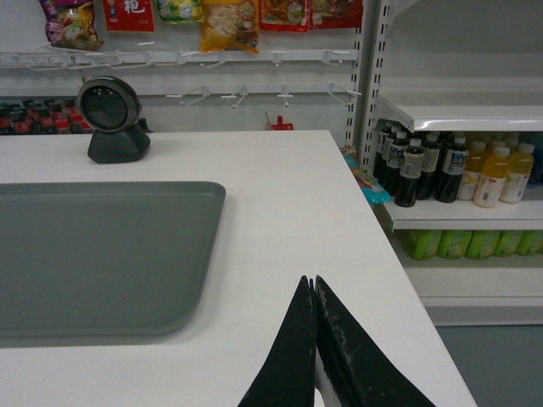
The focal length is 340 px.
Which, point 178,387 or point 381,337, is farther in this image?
point 381,337

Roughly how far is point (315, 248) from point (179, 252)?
0.15 meters

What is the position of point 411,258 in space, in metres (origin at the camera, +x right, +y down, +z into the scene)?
(0.499, 0.180, 1.261)

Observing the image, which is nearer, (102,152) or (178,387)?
(178,387)

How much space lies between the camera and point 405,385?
0.208ft

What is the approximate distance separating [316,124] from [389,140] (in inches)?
10.33

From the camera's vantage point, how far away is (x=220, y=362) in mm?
252

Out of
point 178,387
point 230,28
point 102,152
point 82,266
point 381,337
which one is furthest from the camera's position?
point 230,28

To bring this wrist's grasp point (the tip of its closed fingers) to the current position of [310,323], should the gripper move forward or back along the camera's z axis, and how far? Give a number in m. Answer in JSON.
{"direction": "back", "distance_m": 0.022}

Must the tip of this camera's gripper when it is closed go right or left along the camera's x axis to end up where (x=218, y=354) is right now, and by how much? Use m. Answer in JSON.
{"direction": "left", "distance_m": 0.054}

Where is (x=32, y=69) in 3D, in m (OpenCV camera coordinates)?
(-0.779, -0.449, 1.079)

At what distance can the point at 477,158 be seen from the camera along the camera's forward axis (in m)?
1.04

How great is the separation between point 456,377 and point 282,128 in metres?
1.02

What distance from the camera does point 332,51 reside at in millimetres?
1083

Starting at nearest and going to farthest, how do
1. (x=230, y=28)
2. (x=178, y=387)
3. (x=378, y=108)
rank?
1. (x=178, y=387)
2. (x=230, y=28)
3. (x=378, y=108)

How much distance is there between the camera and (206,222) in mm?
414

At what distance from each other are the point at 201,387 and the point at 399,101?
3.326ft

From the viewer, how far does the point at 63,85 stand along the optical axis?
1.12 m

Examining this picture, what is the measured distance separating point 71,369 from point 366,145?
46.34 inches

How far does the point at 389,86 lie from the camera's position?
115.9cm

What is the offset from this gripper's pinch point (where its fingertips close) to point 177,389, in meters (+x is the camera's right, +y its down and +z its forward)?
(-0.078, 0.102, 0.132)

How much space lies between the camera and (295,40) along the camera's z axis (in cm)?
107.4

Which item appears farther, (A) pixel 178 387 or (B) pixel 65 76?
(B) pixel 65 76

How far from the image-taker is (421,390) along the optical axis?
23.6 centimetres

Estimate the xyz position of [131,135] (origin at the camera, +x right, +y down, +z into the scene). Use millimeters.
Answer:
(-251, -129, 585)

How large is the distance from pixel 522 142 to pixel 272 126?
79.3cm

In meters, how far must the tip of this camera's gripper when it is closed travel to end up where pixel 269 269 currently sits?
0.25
